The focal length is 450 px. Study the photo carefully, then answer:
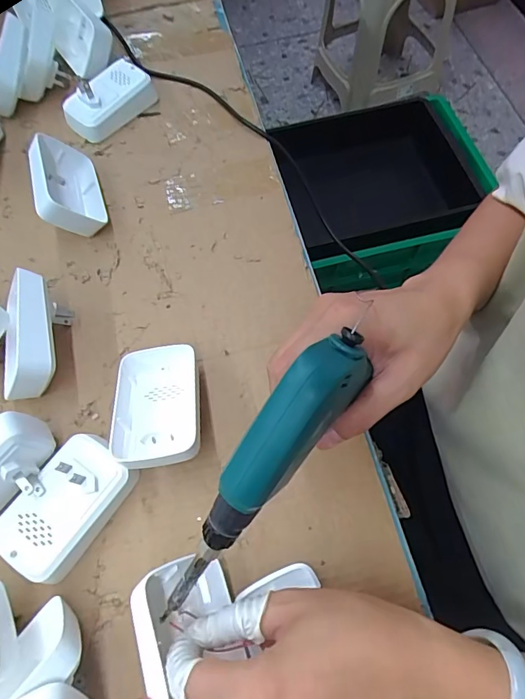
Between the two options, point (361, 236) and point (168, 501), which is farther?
point (361, 236)

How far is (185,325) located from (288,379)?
0.618 ft

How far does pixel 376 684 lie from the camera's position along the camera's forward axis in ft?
0.694

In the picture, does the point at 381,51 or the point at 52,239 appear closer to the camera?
the point at 52,239

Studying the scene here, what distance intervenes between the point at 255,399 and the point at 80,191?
0.889ft

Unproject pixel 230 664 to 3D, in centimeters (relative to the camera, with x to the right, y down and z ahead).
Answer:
(-1.5, 15.0, 21.3)

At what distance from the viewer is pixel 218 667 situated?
0.214 meters

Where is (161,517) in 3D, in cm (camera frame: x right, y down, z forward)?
(-7.2, 11.9, 31.9)

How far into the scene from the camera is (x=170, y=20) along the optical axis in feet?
1.750

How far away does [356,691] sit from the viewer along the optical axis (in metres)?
0.208

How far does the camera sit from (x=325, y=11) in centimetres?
164.3

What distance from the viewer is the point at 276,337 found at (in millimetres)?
371

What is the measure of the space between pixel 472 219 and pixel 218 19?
15.40 inches

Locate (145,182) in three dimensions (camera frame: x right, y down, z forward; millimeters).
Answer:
(-116, -165, 444)

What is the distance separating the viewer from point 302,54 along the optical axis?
161.0 centimetres

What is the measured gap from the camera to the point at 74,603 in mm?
299

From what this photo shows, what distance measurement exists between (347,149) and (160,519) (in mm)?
993

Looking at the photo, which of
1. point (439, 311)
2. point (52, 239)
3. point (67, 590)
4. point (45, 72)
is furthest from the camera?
point (45, 72)

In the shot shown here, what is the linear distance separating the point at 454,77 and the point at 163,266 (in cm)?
164.1

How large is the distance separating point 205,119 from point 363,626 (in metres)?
0.467

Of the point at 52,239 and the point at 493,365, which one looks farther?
the point at 52,239

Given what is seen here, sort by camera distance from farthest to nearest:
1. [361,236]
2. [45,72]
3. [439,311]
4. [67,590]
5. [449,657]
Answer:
[361,236], [45,72], [67,590], [439,311], [449,657]

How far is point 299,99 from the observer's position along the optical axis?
5.090 ft
